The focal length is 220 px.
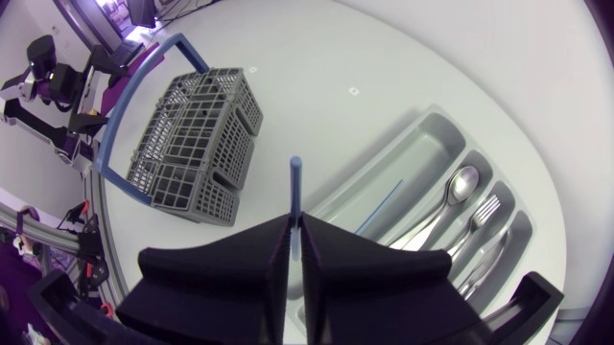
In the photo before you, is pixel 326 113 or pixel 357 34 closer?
pixel 326 113

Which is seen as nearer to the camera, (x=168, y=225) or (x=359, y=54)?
(x=168, y=225)

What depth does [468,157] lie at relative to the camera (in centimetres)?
25.3

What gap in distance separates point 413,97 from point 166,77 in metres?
0.657

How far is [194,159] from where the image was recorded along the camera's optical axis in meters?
0.237

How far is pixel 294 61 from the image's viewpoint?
1.474 ft

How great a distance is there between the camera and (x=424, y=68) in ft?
1.272

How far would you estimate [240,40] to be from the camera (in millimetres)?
533

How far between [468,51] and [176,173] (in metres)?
0.598

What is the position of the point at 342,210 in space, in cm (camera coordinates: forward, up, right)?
(30.1, -7.0, 6.4)

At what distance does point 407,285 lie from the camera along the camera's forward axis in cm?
3.9

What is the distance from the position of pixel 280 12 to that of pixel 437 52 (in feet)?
1.562

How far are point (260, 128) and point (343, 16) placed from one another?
0.420 m

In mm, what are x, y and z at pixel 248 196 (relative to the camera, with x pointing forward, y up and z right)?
(336, -56, -78)

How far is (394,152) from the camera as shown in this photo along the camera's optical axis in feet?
0.949

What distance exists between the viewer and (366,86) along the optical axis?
1.277 ft
